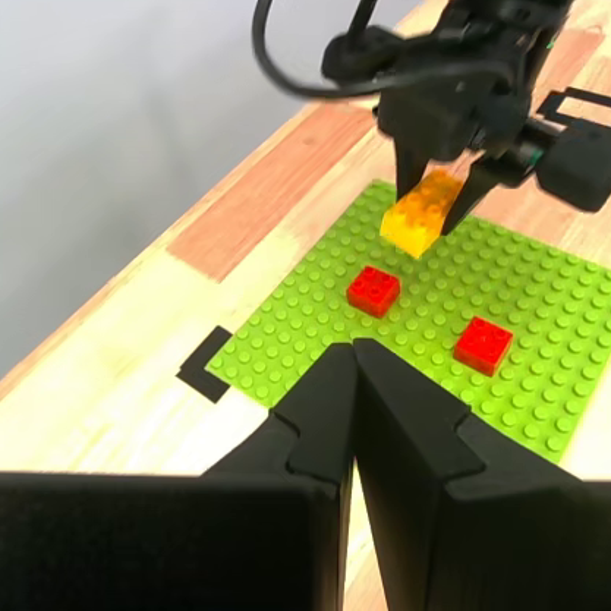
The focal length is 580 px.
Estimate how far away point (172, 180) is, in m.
1.30
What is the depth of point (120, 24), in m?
1.04
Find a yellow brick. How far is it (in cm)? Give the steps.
Location: (413, 221)
Endpoints: (403, 197), (443, 224)
Size in pixels = √((443 - 403)² + (224 - 197)²) = 48 px
Physical size ≈ 3.2 cm
Distance = focal length · physical size / size in pixels = 580 · 3.2 / 48 = 38.7 cm
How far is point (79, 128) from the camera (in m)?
1.06
